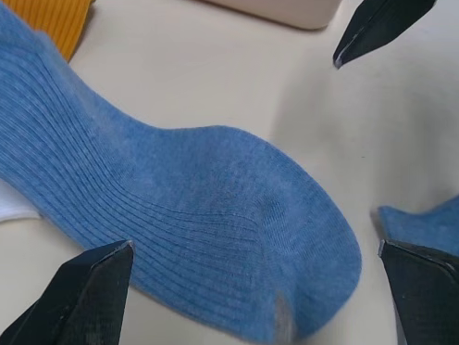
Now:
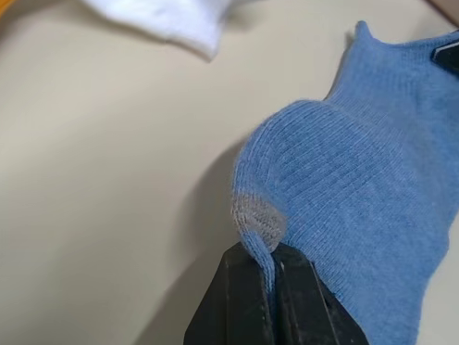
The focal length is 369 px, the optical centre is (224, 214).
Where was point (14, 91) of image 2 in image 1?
out of view
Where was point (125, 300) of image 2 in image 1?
out of view
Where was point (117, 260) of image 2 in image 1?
out of view
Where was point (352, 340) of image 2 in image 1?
on the gripper
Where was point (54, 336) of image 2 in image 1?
out of view
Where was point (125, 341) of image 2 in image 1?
out of view
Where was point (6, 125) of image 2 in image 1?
out of view
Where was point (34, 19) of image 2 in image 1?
out of view
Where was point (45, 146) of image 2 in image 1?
out of view
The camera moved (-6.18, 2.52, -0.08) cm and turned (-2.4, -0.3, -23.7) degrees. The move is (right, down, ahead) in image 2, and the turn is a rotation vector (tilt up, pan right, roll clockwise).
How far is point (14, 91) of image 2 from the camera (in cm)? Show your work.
Same point in image 1: out of view, so can't triangulate
Depth by eye ≈ 10.5 cm
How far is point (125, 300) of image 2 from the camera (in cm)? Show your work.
Same point in image 1: out of view, so can't triangulate
Depth by eye ≈ 8.9 cm
